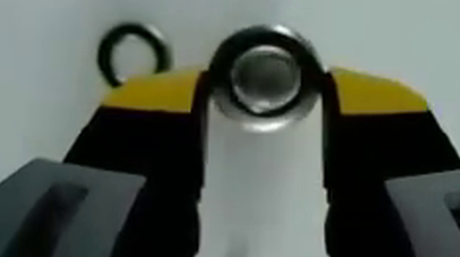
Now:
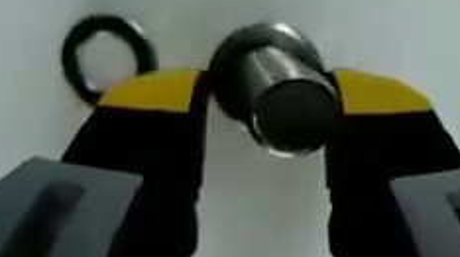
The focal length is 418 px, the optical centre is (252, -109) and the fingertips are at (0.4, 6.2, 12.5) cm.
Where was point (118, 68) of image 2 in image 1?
[142, 64]
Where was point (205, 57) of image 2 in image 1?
[207, 58]
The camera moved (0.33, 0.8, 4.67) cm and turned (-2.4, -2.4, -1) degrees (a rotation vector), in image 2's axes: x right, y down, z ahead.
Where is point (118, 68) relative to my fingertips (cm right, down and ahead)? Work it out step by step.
In image 1: (142, 64)
Lens distortion: noticeable, but triangulation still works here
With the camera's turn undone = (142, 64) rotated by (2.4, 2.4, 1) degrees = (159, 40)
Disparity in x = 159 - 118 = 41 px
Pixels from centre = 159 - 252 = -93 px
Depth = (focal length · move right - pixels from centre · move ahead) / disparity = (418 · 0.33 - (-93) · 4.67) / 41 = (137.94 - (-434.31)) / 41 = 572.25 / 41 = 14.0 cm
Right of the camera ≈ -5.0 cm
Down from the camera ≈ 6.6 cm
Offset = (right, down, depth) - fingertips = (-5.0, 6.6, 14.0) - (0.4, 6.2, 12.5) = (-5.4, 0.4, 1.5) cm
Between the fingers? no
